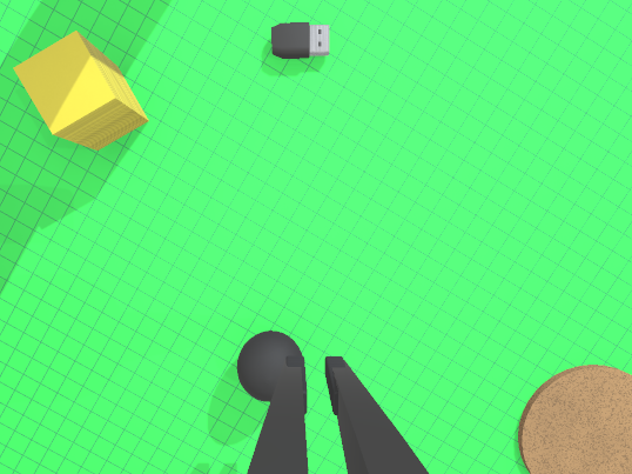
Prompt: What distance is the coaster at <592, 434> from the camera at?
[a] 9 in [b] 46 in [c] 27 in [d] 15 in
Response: a

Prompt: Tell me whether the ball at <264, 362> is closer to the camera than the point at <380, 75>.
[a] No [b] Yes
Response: b

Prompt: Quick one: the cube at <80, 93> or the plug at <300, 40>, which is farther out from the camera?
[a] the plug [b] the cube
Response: a

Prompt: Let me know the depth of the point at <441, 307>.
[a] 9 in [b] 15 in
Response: a

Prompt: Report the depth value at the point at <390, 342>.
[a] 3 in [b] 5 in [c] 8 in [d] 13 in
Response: c

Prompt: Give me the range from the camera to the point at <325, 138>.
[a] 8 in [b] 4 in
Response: a

